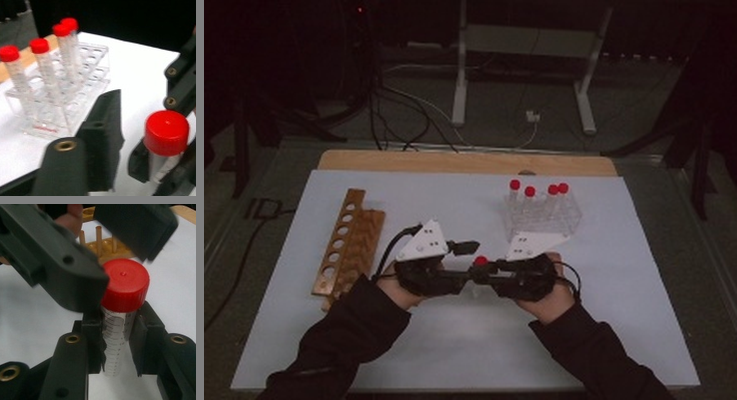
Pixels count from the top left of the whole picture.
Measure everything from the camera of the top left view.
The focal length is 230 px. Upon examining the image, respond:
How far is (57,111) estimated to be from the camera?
0.311m

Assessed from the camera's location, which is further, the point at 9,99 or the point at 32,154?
the point at 9,99

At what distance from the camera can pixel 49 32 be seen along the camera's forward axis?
154.2 cm

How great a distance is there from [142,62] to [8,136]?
0.931ft

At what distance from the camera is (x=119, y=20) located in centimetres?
120.7

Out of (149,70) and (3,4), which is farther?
(3,4)

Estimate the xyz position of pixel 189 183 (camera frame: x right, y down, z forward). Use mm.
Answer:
(47, 45, 109)

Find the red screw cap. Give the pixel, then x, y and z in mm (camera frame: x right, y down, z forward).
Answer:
(167, 132), at (31, 15, 97)

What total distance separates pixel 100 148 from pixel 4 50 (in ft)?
0.757

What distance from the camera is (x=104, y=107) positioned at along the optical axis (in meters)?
0.089

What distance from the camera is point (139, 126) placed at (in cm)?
33.4

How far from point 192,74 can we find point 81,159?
0.323 ft

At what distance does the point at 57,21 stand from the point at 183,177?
1.530 metres

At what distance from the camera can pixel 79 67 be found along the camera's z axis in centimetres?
34.4

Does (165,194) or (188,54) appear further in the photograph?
(188,54)

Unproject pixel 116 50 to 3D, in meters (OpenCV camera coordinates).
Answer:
(0.045, -0.111, 0.528)

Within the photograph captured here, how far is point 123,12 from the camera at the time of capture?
115.9cm

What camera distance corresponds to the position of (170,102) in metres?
0.132
